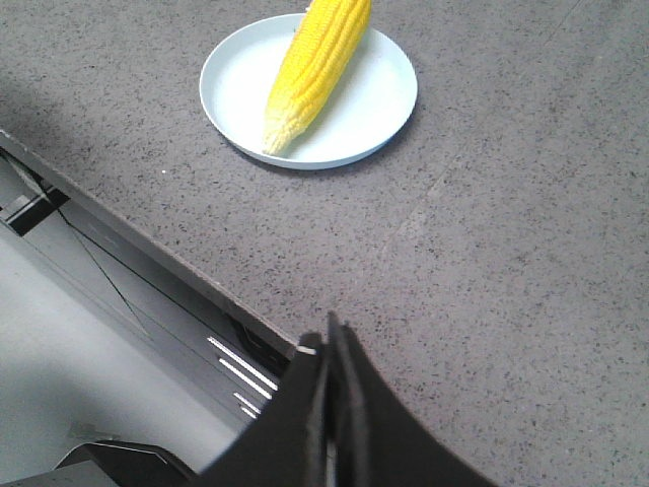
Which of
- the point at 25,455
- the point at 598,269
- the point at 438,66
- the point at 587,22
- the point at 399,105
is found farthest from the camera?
the point at 25,455

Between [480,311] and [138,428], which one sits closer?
[480,311]

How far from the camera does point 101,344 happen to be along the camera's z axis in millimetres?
1197

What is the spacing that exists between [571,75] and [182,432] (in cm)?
99.9

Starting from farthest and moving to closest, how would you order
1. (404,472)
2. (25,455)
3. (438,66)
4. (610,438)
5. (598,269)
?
(25,455) > (438,66) > (598,269) > (610,438) > (404,472)

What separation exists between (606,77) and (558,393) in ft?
1.038

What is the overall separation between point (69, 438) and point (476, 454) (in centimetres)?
105.6

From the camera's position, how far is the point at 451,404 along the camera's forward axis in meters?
0.303

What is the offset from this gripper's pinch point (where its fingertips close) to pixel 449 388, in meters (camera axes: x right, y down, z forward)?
(0.076, 0.064, 0.192)

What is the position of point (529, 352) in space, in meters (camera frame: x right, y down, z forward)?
(0.133, 0.077, 0.322)

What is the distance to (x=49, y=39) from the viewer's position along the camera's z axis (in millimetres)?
478

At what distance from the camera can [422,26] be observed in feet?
1.661

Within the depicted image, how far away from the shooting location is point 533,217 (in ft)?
1.249

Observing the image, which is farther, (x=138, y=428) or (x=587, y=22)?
(x=138, y=428)

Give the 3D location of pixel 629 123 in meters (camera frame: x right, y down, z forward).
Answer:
(0.268, -0.094, 0.438)

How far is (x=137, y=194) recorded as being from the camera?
38.2cm

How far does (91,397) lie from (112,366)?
2.96 inches

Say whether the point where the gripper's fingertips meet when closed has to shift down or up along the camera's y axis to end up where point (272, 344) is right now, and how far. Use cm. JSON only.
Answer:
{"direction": "down", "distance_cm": 4.6}

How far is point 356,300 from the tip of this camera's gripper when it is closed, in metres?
0.223

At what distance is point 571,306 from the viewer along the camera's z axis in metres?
0.340

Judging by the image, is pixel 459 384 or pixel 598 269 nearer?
pixel 459 384

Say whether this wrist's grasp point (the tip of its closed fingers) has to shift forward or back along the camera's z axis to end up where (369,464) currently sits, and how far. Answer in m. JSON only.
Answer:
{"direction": "back", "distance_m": 0.052}

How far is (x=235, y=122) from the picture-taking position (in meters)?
0.421

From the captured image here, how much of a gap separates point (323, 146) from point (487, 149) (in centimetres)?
13.6

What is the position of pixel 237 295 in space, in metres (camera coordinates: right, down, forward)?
(-0.056, 0.043, 0.338)

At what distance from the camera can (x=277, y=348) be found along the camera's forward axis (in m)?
0.342

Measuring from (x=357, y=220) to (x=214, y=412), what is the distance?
88.4cm
